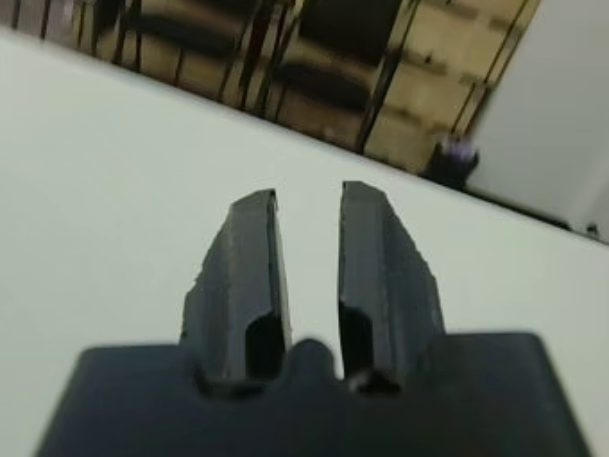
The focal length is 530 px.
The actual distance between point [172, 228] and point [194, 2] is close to 2.6m.
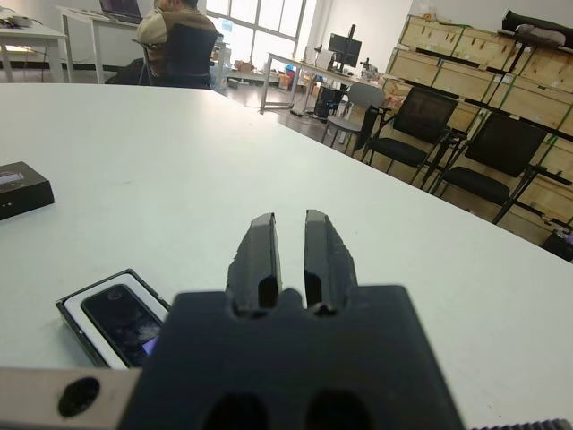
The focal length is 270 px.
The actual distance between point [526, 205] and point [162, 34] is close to 3.2m.
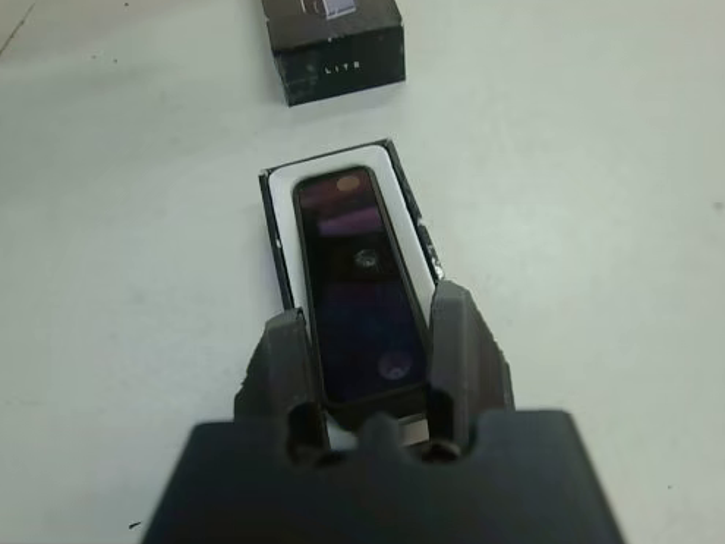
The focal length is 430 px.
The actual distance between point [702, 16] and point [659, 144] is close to 0.1m.
